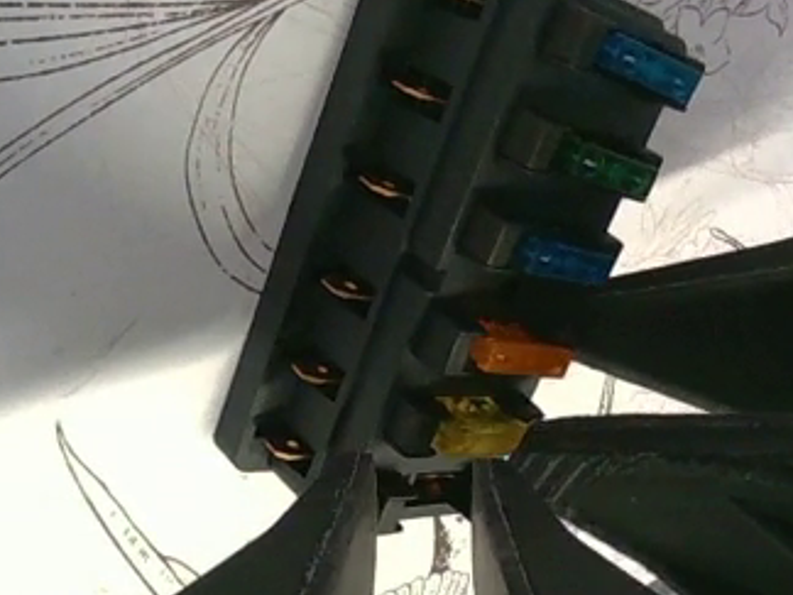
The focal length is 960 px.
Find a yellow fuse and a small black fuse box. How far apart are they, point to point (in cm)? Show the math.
Yellow fuse: pixel (476, 429), depth ≈ 15.1 cm
Small black fuse box: pixel (498, 96), depth ≈ 13.3 cm
Gap across the image ≈ 4.7 cm
Depth gap = 15.1 - 13.3 = 1.8 cm
Total distance = sqrt(gap across the image^2 + depth gap^2) = sqrt(4.7^2 + 1.8^2) = 5.0 cm
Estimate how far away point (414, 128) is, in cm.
14.0
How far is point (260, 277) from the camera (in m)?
0.157
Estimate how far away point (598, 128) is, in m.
0.145
